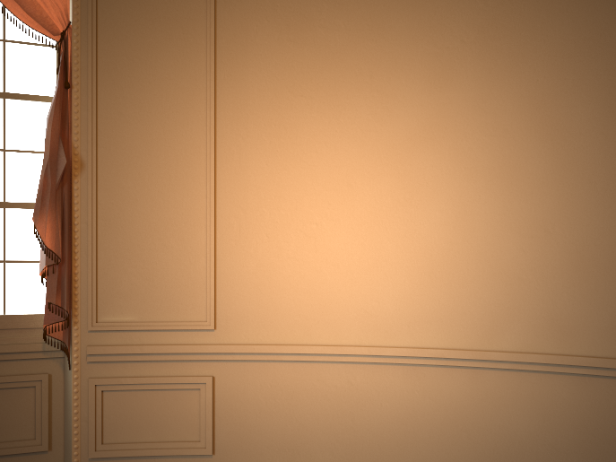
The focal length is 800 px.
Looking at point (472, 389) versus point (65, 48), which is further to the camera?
point (65, 48)

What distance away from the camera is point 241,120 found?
4.56 metres

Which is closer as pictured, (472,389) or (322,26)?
(472,389)

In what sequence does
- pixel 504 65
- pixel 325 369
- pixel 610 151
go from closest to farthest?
pixel 610 151 < pixel 504 65 < pixel 325 369

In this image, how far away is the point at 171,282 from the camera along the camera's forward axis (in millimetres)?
4527

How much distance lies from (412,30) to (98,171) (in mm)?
1906

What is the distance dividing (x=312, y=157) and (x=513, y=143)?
1.11 meters

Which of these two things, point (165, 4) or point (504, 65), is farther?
point (165, 4)

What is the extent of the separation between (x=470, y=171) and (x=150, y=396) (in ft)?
7.13

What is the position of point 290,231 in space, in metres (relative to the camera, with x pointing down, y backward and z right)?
(0.01, -4.51, -0.10)

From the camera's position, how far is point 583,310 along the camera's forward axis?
3911 mm

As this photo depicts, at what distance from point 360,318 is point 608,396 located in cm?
136

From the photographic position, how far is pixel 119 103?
14.9ft

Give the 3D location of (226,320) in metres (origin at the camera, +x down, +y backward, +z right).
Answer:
(0.51, -4.52, -0.46)

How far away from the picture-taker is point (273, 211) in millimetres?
4530

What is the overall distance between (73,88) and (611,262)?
3010 mm

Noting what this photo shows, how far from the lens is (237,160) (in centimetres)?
456

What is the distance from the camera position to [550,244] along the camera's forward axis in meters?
4.02

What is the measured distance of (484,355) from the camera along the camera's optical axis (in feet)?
13.5

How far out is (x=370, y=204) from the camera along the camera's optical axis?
174 inches

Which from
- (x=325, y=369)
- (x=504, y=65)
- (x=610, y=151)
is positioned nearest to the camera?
(x=610, y=151)

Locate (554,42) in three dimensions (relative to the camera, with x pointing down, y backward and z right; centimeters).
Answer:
(-95, -405, 125)

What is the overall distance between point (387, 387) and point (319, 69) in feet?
5.98
